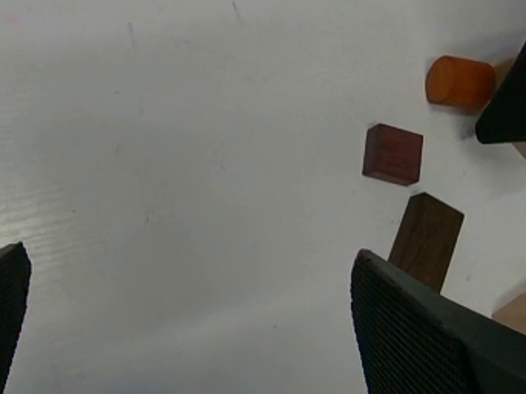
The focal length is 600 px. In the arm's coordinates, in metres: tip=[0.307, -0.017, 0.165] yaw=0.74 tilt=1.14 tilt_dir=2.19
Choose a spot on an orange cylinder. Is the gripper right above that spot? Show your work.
Orange cylinder: pixel (459, 83)
Going straight down, the gripper lands at: (120, 298)
Gap right in the image ≈ 0.190 m
Gap up in the image ≈ 0.128 m
Image right, in the arm's axes = (cos(yaw), sin(yaw)) = (cos(0.74), sin(0.74)) = (0.738, 0.674)
Image up, in the arm's axes = (-sin(yaw), cos(yaw)) = (-0.674, 0.738)
Move = gap right × image right + gap up × image up = 0.190 × (0.738, 0.674) + 0.128 × (-0.674, 0.738) = (0.054, 0.223) m
Goal = tip + move = (0.307, -0.017) + (0.054, 0.223) = (0.361, 0.206) m
Length of the move = √(0.054² + 0.223²) = 0.229 m
Lined up (within 0.02 m)? 0.229 ≥ 0.02, so no
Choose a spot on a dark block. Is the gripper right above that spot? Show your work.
Dark block: pixel (393, 149)
Going straight down, the gripper lands at: (120, 298)
Gap right in the image ≈ 0.149 m
Gap up in the image ≈ 0.086 m
Image right, in the arm's axes = (cos(yaw), sin(yaw)) = (cos(0.74), sin(0.74)) = (0.738, 0.674)
Image up, in the arm's axes = (-sin(yaw), cos(yaw)) = (-0.674, 0.738)
Move = gap right × image right + gap up × image up = 0.149 × (0.738, 0.674) + 0.086 × (-0.674, 0.738) = (0.052, 0.164) m
Goal = tip + move = (0.307, -0.017) + (0.052, 0.164) = (0.359, 0.147) m
Length of the move = √(0.052² + 0.164²) = 0.172 m
Lined up (within 0.02 m)? 0.172 ≥ 0.02, so no
